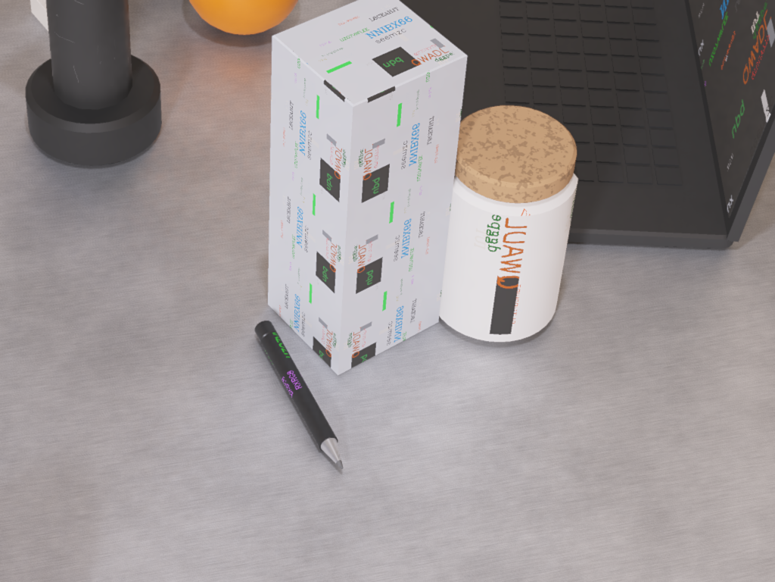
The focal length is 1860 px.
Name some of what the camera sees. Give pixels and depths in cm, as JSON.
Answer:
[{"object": "marker", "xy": [298, 390], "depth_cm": 105.8}, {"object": "box", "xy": [361, 176], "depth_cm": 98.0}]

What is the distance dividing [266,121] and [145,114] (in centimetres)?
9.0

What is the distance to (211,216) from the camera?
1172mm

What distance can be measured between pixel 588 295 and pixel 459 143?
0.16 metres

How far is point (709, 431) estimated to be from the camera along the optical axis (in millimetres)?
1068

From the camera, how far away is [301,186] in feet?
3.35

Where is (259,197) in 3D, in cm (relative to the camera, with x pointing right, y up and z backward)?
(-8.1, 6.0, -118.7)

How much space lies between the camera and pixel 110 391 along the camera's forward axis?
3.491 feet

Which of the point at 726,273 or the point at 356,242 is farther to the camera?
the point at 726,273

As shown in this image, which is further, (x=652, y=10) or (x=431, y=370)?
(x=652, y=10)

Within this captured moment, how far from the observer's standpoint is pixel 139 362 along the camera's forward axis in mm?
1081

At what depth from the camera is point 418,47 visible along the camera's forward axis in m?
0.98

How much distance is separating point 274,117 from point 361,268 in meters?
0.10

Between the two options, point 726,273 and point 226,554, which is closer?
point 226,554

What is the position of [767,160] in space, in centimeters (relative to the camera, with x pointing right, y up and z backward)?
(22.9, 7.9, -112.3)

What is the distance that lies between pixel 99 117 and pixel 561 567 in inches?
16.51

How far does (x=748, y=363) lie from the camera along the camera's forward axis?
1108mm

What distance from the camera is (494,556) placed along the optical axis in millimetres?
997
